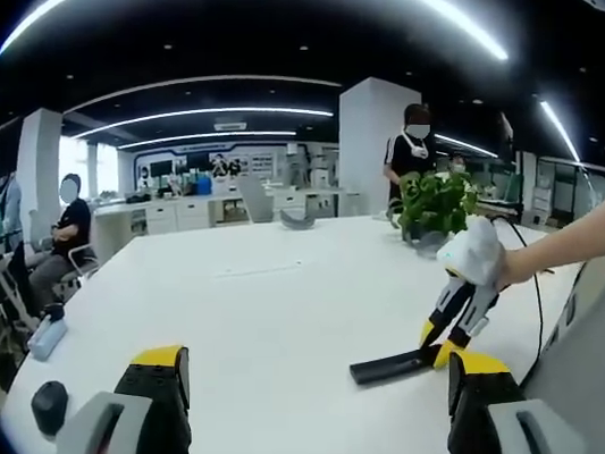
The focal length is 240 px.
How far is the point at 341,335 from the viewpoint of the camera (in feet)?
1.19

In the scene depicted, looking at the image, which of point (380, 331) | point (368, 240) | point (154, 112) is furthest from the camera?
point (154, 112)

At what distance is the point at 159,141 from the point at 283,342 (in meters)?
5.86

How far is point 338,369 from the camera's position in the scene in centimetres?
28.6

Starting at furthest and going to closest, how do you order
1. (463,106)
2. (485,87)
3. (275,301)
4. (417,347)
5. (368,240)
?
1. (463,106)
2. (485,87)
3. (368,240)
4. (275,301)
5. (417,347)

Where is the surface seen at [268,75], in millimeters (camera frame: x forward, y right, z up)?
(3078, -555, 2282)

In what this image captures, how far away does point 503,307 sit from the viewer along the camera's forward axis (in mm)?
361

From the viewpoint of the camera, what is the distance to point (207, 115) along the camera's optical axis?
449.7 cm

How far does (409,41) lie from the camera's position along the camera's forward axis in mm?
1888

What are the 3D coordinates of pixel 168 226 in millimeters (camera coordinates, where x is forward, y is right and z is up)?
(2419, -1521, 17)

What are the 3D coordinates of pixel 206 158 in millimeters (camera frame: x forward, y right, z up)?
(4764, -2105, 1486)

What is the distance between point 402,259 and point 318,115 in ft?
15.59

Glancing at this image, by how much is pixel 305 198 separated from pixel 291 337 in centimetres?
261.1

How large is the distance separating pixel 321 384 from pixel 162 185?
5311mm

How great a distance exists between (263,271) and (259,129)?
4923 mm

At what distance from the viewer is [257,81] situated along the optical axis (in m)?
3.24

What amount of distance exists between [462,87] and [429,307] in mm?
3662

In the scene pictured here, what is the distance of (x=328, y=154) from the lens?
4860mm

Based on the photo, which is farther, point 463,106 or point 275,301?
point 463,106

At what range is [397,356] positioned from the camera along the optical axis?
283mm

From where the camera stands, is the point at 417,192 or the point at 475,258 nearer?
the point at 475,258

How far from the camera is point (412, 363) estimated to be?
26.5 centimetres

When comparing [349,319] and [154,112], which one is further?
[154,112]
